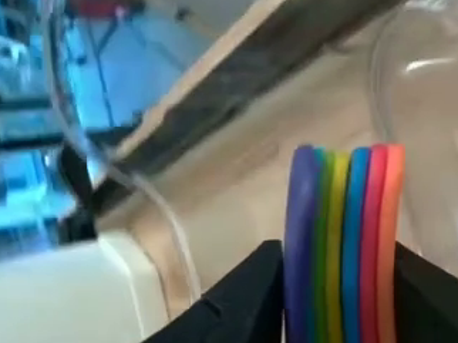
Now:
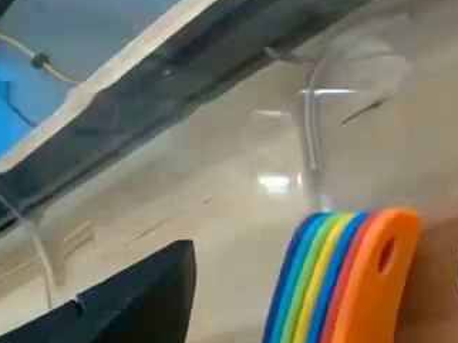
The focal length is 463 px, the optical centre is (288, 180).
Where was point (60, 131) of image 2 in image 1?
[245, 36]
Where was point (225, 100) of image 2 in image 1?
out of view
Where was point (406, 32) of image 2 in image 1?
out of view
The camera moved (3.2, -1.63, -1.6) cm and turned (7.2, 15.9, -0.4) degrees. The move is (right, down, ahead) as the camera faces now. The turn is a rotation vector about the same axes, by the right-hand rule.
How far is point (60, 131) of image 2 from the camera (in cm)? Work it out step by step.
Match in image 1: (245, 36)
Lens distortion: small
Corrected for the turn = (245, 36) rotated by (-7.2, -15.9, 0.4) degrees = (113, 90)
Disparity in x = 113 - 60 = 53 px
Pixels from centre = 113 - 288 = -175 px
Depth = (focal length * move right - pixels from centre * move ahead) / disparity = (463 * 3.2 - (-175) * (-1.6)) / 53 = (1481.6 - 280) / 53 = 1201.6 / 53 = 22.7 cm
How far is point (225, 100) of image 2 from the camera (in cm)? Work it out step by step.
Match in image 1: out of view, so can't triangulate
Depth ~ 17.5 cm
